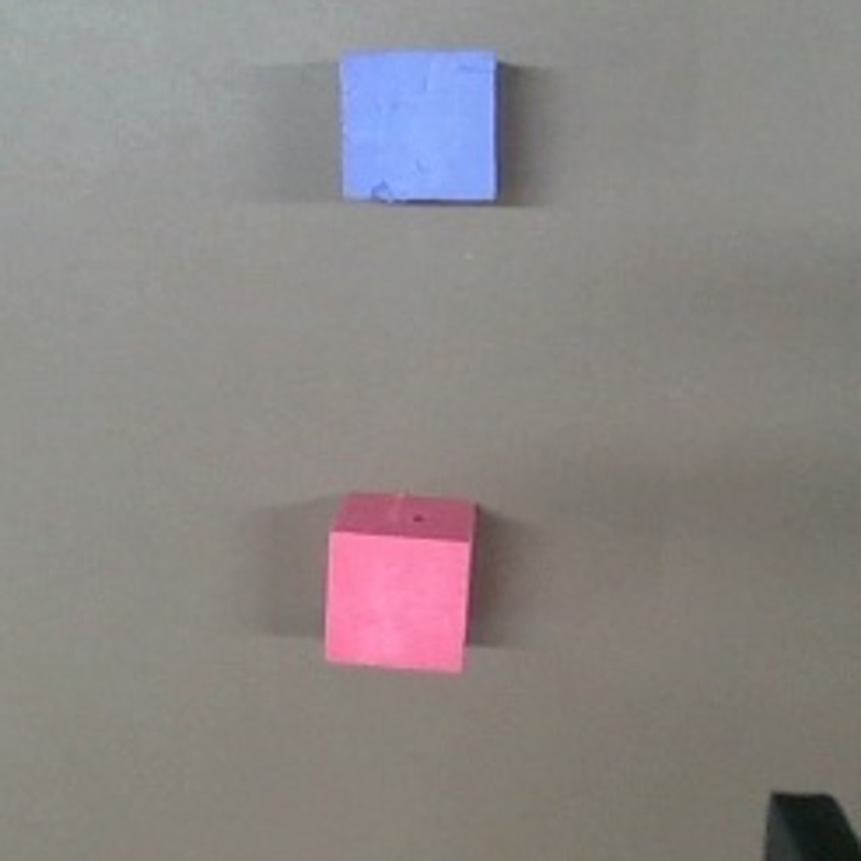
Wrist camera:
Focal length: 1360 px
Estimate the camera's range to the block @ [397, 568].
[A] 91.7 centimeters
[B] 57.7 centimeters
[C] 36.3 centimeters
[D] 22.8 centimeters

[B] 57.7 centimeters

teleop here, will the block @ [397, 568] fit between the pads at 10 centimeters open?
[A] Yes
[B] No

[A] Yes

